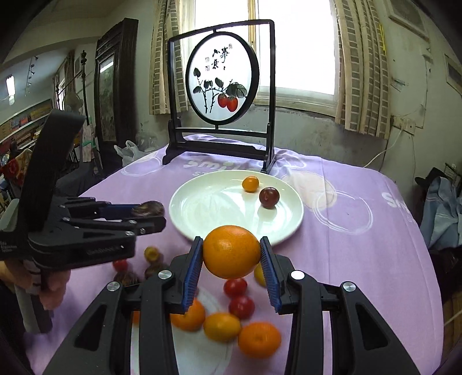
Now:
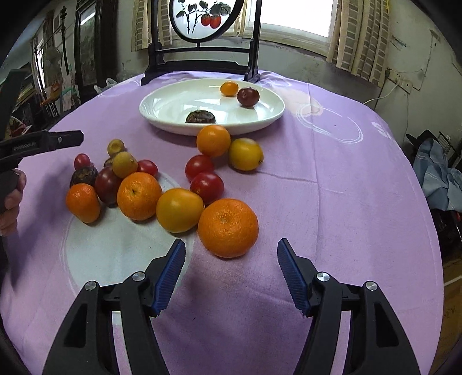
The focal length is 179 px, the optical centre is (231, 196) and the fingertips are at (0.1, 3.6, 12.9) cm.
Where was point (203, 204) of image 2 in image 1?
[240, 321]
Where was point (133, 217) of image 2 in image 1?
[183, 329]
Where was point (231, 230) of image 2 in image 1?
[263, 345]
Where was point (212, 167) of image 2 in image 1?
[245, 287]
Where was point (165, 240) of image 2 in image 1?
[209, 345]
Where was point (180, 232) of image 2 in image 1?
[222, 341]
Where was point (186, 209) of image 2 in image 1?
[227, 328]
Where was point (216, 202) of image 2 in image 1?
[252, 325]
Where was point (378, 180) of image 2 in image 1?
[385, 266]
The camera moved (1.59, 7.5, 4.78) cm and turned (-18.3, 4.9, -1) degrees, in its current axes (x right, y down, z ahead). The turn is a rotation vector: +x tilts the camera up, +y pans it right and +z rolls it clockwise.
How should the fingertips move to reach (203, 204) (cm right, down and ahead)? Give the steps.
Match in image 1: (240, 321)
Lens distortion: too large to triangulate
Depth ≈ 14.5 cm
Right of the camera = (x − centre x) × depth ÷ focal length = (203 − 231) × 14.5 ÷ 179 = -2.3 cm
Down from the camera = (y − centre y) × depth ÷ focal length = (204 − 196) × 14.5 ÷ 179 = 0.6 cm
From the fingertips = (right, down, depth) − fingertips = (-2.3, 0.6, 14.5) − (0.1, 3.6, 12.9) = (-2.4, -3.0, 1.6) cm
Between the fingers? no
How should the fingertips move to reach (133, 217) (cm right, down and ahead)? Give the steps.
Match in image 1: (183, 329)
Lens distortion: significant, but it mostly cancels in the depth
Without the rotation = (183, 329) rotated by (18.3, -4.9, 1) degrees = (173, 256)
Shift in x = 173 − 133 = 40 px
Pixels from centre = 173 − 231 = -58 px
Depth = (focal length × move right − pixels from centre × move ahead) ÷ shift = (179 × 1.59 − (-58) × 4.78) ÷ 40 = (284.61 − (-277.24)) ÷ 40 = 561.85 ÷ 40 = 14.0 cm
Right of the camera ≈ -8.7 cm
Down from the camera ≈ 1.9 cm
From the fingertips = (right, down, depth) − fingertips = (-8.7, 1.9, 14.0) − (0.1, 3.6, 12.9) = (-8.8, -1.7, 1.1) cm
Between the fingers? no
